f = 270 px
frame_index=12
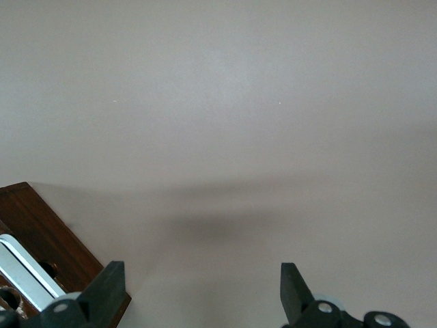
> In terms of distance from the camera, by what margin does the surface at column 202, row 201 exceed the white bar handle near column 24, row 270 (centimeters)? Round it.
15 cm
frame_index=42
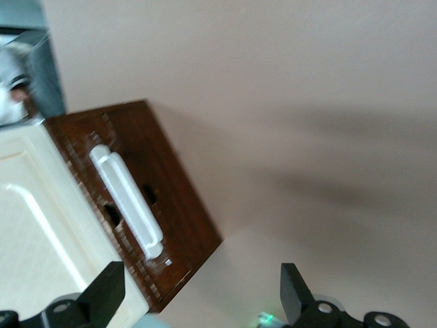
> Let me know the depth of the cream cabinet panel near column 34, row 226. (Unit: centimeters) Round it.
35 cm
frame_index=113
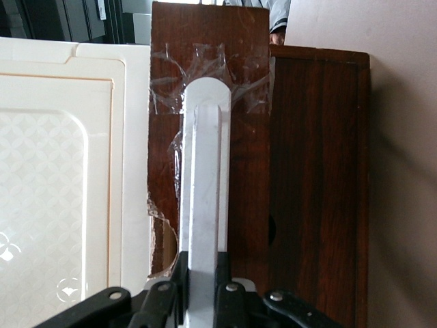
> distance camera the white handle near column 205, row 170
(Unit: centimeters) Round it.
14 cm
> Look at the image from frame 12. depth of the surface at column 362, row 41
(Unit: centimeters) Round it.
50 cm
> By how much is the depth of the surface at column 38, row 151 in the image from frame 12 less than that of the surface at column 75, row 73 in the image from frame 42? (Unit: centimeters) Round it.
8 cm
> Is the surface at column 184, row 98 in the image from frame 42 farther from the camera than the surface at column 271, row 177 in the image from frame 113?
yes
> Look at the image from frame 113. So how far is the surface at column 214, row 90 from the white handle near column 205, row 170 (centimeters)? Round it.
5 cm
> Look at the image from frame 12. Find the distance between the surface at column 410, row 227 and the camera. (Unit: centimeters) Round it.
57 cm
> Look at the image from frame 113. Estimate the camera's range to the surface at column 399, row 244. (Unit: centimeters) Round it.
22 cm
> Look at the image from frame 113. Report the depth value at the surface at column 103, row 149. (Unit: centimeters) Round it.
25 cm
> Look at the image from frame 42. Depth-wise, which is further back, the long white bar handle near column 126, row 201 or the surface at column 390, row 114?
the long white bar handle near column 126, row 201
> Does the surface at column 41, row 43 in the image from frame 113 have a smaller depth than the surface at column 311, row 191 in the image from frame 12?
yes
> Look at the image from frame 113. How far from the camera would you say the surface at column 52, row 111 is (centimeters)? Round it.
24 cm
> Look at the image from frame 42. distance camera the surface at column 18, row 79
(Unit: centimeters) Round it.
110 cm
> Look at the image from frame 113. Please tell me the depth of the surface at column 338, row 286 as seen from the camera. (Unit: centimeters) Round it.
26 cm
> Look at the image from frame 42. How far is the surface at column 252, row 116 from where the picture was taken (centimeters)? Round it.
44 cm
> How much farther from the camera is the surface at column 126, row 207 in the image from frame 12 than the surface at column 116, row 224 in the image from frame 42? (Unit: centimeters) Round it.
16 cm
